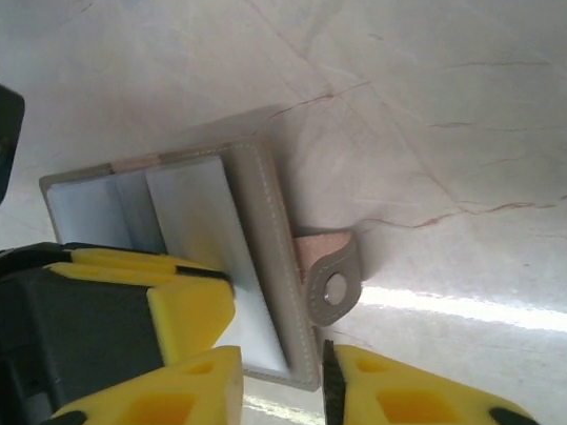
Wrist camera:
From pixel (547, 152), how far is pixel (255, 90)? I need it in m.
approx. 0.097 metres
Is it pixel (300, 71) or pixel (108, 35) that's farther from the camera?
pixel (108, 35)
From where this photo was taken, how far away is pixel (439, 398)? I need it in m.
approx. 0.068 metres
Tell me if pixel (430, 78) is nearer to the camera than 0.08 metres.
no
